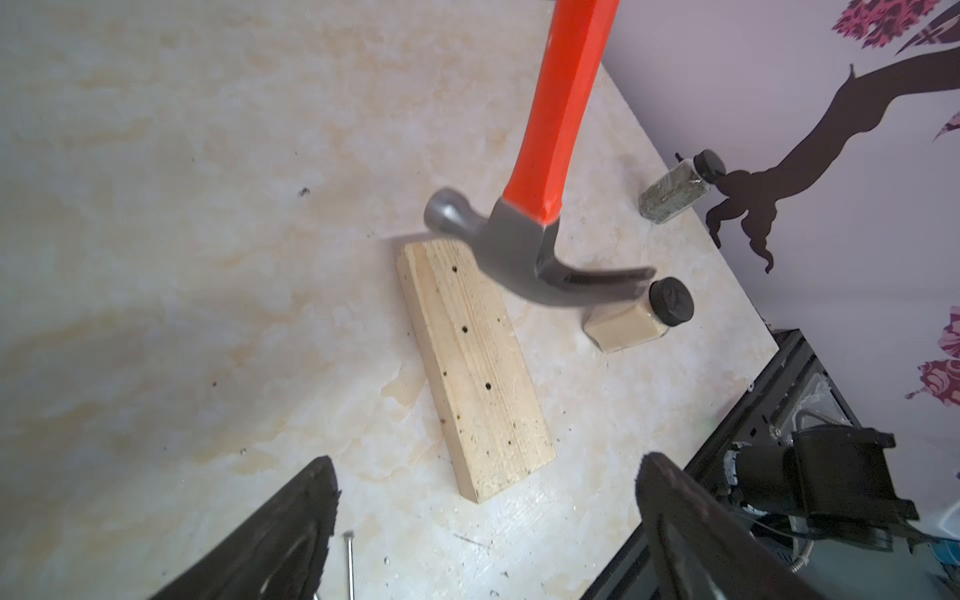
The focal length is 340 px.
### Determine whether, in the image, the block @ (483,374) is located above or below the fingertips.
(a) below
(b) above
b

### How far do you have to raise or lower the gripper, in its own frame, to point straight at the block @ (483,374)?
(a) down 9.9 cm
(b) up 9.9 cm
a

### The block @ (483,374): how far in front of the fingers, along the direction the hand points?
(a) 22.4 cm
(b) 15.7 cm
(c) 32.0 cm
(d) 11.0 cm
b

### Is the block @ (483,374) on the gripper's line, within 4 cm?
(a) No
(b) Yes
a

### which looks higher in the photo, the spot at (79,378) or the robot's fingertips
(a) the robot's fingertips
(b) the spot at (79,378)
b

